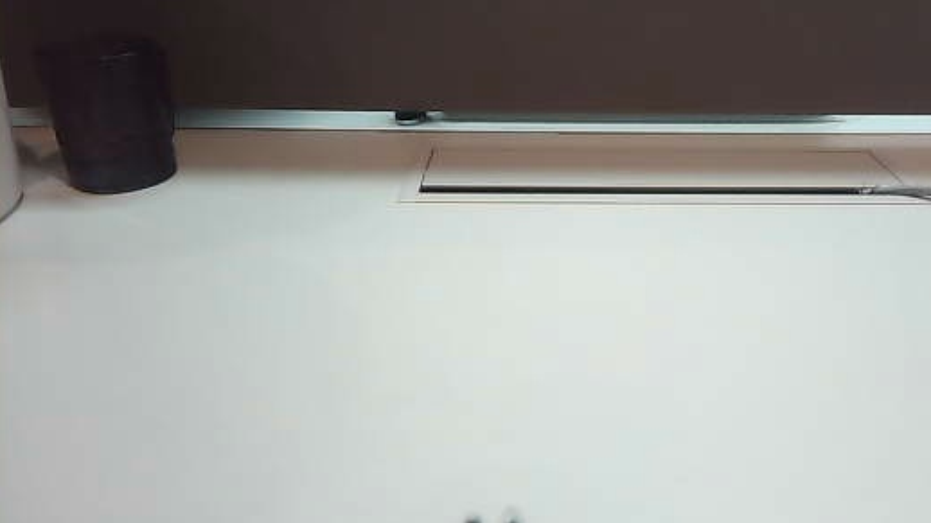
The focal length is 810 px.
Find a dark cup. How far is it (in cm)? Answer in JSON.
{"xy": [105, 83], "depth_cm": 57.2}
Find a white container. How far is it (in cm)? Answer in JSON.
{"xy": [2, 184], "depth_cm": 55.0}
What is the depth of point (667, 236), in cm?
55.6
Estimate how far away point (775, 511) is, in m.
0.330
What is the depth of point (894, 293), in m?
0.490
